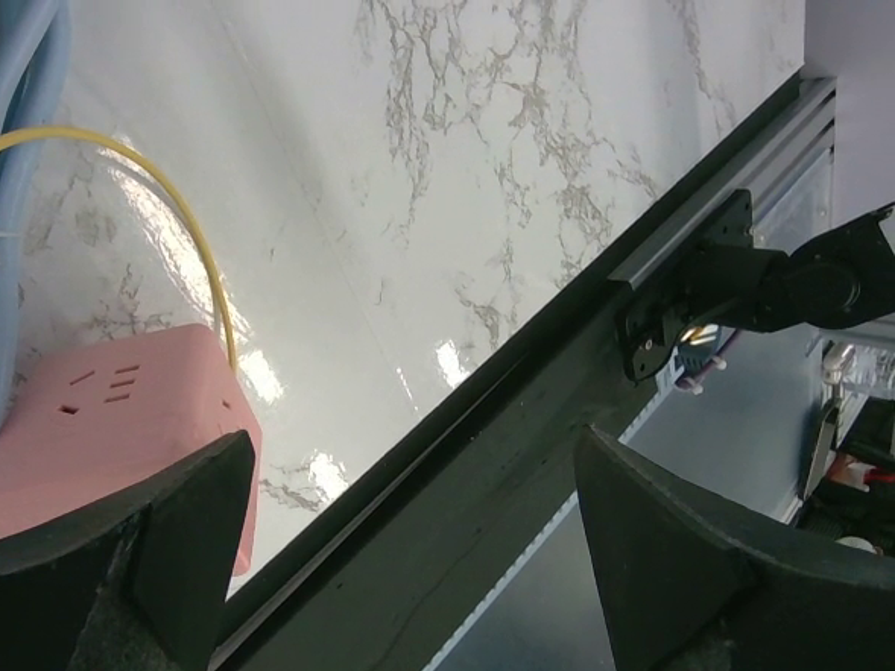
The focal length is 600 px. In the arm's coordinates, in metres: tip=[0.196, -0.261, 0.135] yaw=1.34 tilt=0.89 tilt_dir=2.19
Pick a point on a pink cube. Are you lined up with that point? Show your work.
Pink cube: at (107, 413)
Spot straight below the gripper: (222, 354)
Offset right in the picture ≈ -0.055 m
Offset up in the picture ≈ 0.002 m
Picture right, in the arm's axes = (cos(yaw), sin(yaw)) = (cos(1.34), sin(1.34)) = (0.229, 0.973)
Picture up, in the arm's axes = (-sin(yaw), cos(yaw)) = (-0.973, 0.229)
Move = offset right · picture right + offset up · picture up = -0.055 · (0.229, 0.973) + 0.002 · (-0.973, 0.229) = (-0.015, -0.053) m
Target = tip + move = (0.196, -0.261) + (-0.015, -0.053) = (0.181, -0.314) m
Length of the move = √((-0.015)² + (-0.053)²) = 0.055 m
Lined up (within 0.02 m)? 0.055 ≥ 0.02, so no
